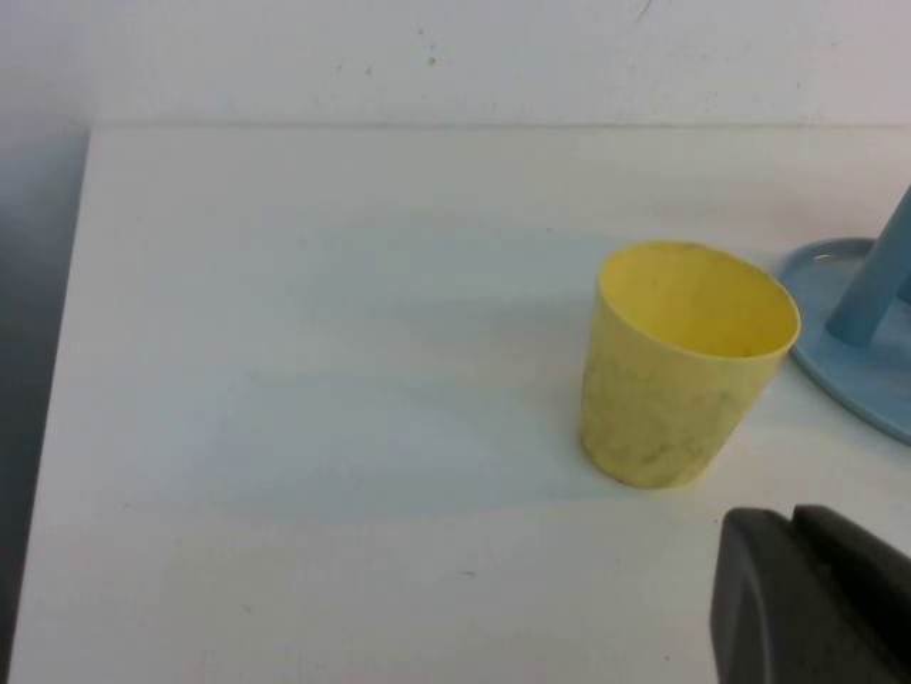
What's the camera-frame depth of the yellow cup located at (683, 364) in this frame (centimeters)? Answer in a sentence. The range from the camera to the yellow cup located at (683, 364) is 31.5 cm.
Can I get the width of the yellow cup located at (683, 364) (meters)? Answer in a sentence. The yellow cup located at (683, 364) has a width of 0.073 m.
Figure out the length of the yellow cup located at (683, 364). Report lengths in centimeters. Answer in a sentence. The real-world length of the yellow cup located at (683, 364) comes to approximately 10.6 cm.
